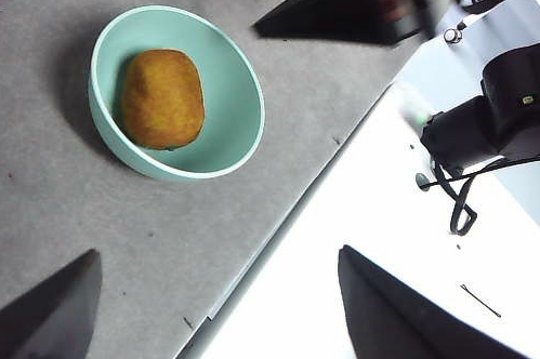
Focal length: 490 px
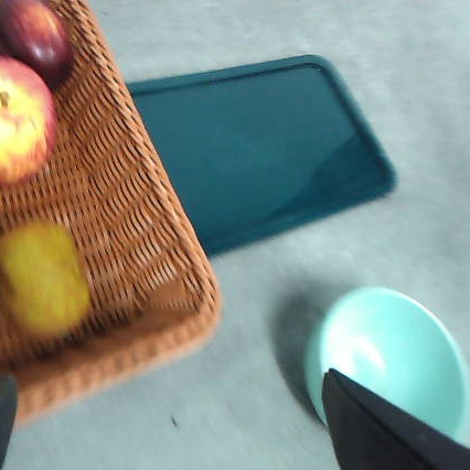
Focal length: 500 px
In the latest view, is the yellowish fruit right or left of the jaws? left
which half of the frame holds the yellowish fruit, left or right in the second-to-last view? left
